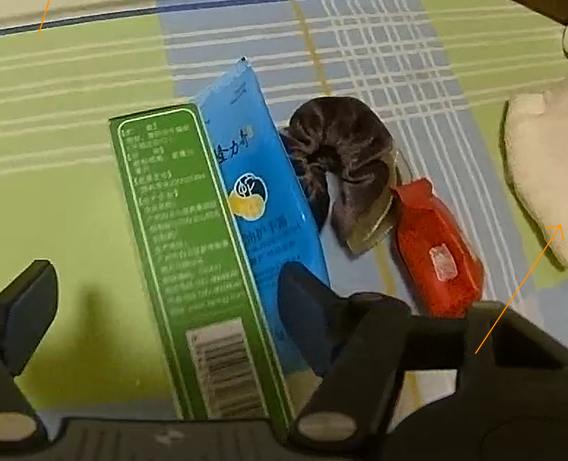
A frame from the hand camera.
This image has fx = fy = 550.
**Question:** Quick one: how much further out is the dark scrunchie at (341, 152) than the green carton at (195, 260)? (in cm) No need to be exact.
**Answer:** 5 cm

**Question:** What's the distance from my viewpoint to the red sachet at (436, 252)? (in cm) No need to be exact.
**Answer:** 21 cm

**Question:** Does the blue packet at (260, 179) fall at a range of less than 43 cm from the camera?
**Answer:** yes

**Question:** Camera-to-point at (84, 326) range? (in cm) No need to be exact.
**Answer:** 20 cm

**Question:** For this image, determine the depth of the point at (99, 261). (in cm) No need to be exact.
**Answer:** 20 cm

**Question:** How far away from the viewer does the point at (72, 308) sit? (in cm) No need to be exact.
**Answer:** 20 cm

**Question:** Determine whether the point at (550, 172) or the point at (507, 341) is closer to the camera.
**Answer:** the point at (507, 341)

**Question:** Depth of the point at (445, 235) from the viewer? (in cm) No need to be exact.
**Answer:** 20 cm

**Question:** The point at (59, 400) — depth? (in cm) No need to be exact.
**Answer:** 19 cm

